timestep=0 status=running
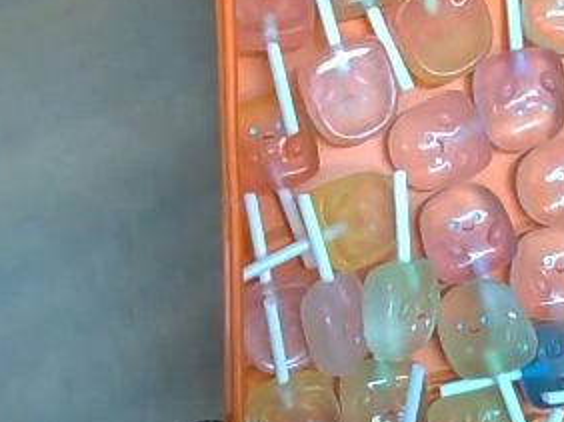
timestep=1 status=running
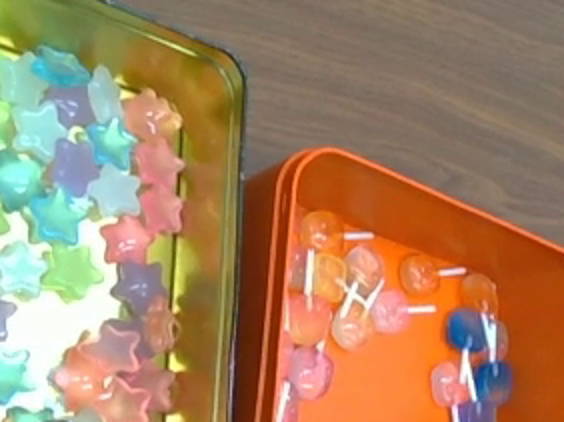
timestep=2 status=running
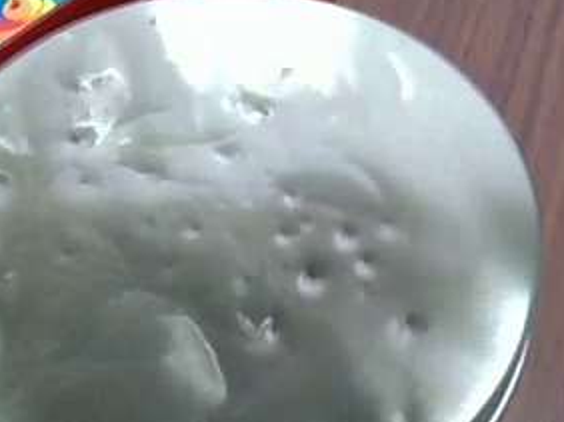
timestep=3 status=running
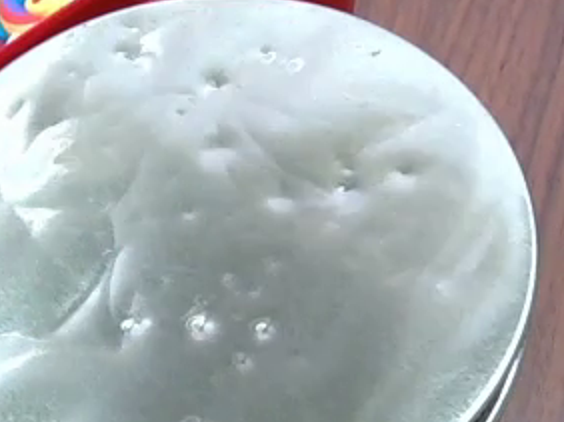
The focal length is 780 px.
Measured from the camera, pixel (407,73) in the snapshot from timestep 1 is 428 millimetres away.
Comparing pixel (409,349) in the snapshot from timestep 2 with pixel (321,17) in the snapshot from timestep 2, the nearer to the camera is pixel (409,349) in the snapshot from timestep 2.
